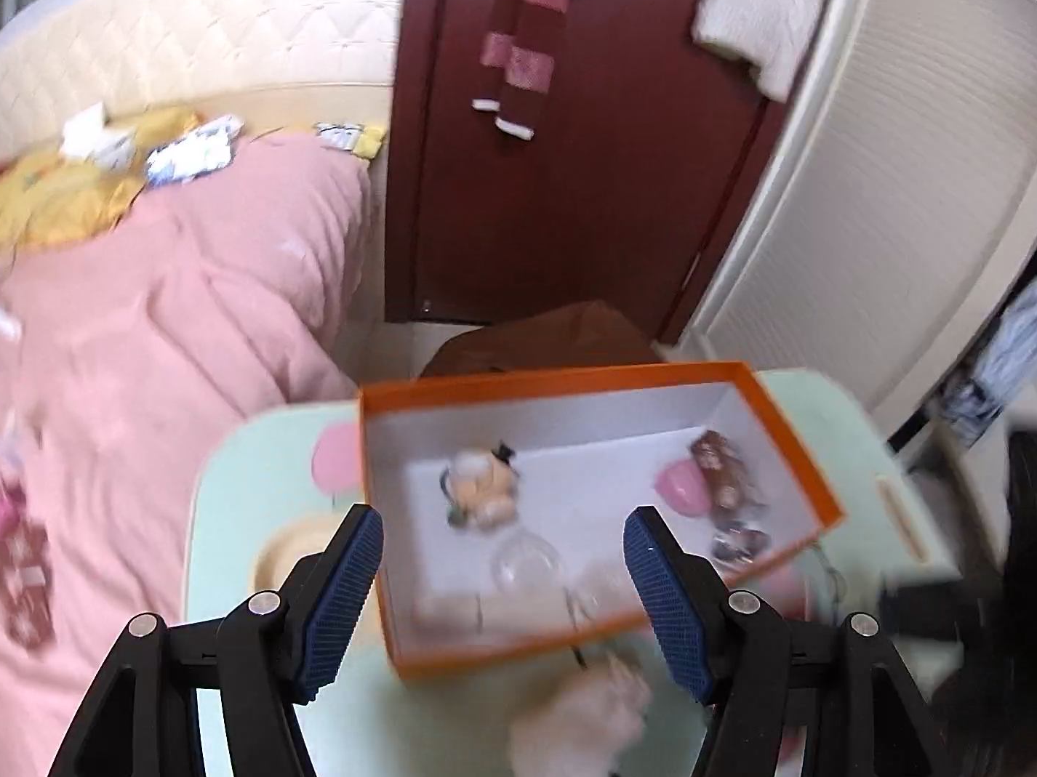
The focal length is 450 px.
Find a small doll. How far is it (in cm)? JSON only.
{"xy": [481, 485], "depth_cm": 22.1}
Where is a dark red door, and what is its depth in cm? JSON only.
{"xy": [561, 167], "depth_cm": 80.7}
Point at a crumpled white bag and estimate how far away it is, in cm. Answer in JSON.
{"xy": [575, 739], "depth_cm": 14.3}
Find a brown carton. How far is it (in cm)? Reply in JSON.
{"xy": [721, 467], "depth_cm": 24.6}
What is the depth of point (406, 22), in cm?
54.8
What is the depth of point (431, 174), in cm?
80.4
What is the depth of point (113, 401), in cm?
28.8
